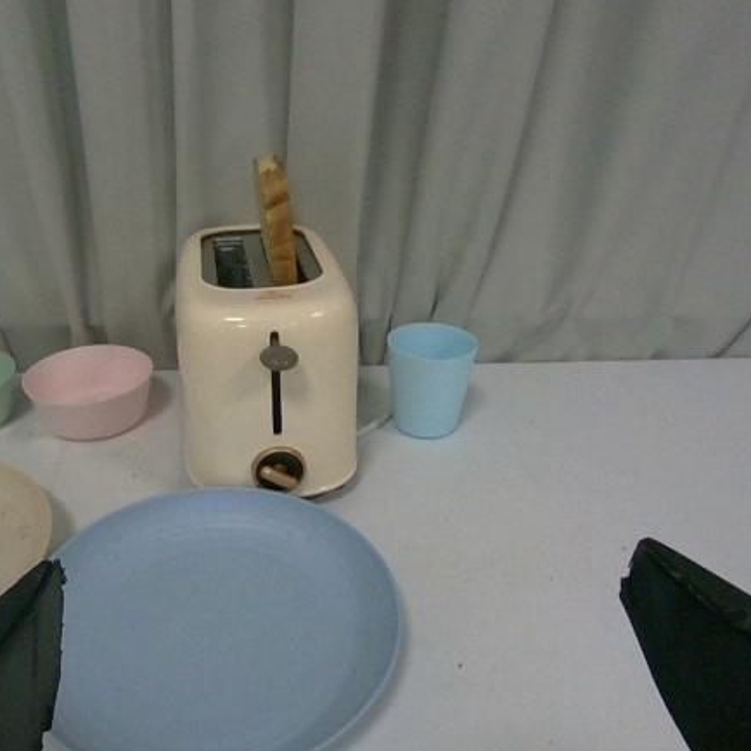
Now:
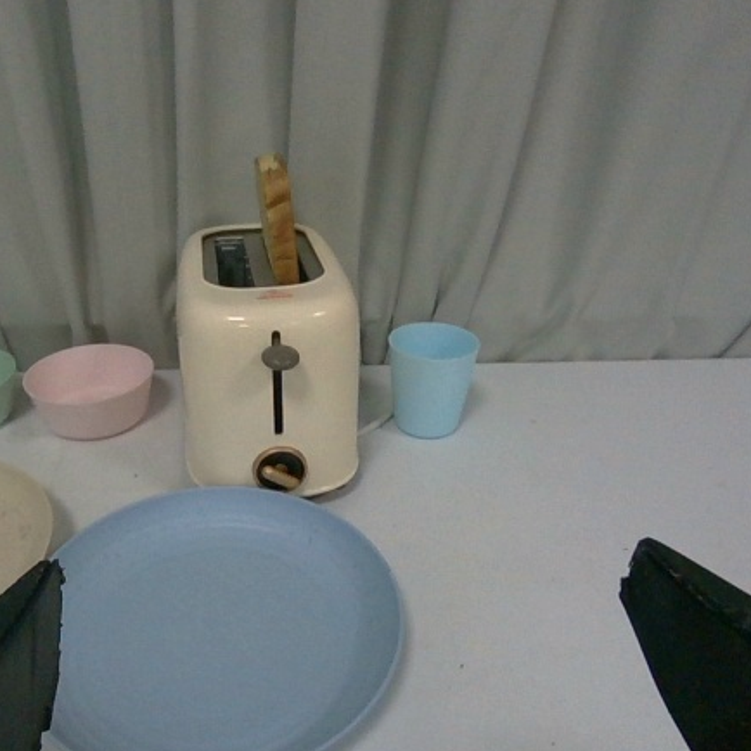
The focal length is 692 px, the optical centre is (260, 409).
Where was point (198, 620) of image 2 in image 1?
[197, 620]
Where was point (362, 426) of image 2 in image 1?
[361, 427]
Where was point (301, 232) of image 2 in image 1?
[300, 233]
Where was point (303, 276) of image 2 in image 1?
[302, 276]
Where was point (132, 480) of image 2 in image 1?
[131, 480]
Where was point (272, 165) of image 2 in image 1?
[270, 166]
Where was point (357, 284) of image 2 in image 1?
[355, 285]
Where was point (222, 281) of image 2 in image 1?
[220, 281]
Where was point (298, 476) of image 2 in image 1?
[297, 476]
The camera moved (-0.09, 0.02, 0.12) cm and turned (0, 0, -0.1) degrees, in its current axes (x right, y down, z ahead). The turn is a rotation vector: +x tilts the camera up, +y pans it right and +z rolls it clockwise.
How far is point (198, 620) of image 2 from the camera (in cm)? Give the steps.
Match in image 1: (197, 620)
Lens distortion: small
Without the rotation = (197, 620) rotated by (0, 0, 0.1) degrees = (197, 620)
Disparity in x = 197 - 198 = -1 px, too small to triangulate
Depth by eye: about 42.4 cm
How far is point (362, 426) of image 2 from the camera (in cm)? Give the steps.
Match in image 1: (361, 427)
Lens distortion: small
Without the rotation = (361, 427) rotated by (0, 0, 0.1) degrees = (361, 427)
Disparity in x = 361 - 362 = -1 px, too small to triangulate
Depth by eye: about 62.2 cm
